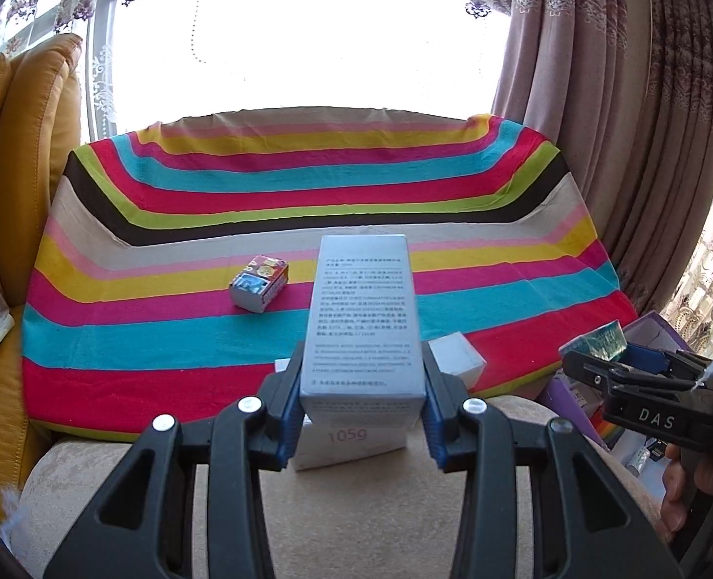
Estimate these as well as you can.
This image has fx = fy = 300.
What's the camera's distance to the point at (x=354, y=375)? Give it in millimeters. Around 90 millimeters.
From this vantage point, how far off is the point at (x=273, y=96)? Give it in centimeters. It's roughly 55 centimeters from the lens.
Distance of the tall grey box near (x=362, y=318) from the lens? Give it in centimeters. That's 10 centimeters.
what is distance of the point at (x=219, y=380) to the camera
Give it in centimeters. The camera is 22 centimeters from the point at (x=219, y=380).
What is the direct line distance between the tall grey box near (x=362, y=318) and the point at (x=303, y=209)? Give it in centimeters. Around 41 centimeters, point to point.
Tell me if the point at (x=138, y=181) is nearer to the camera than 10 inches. No
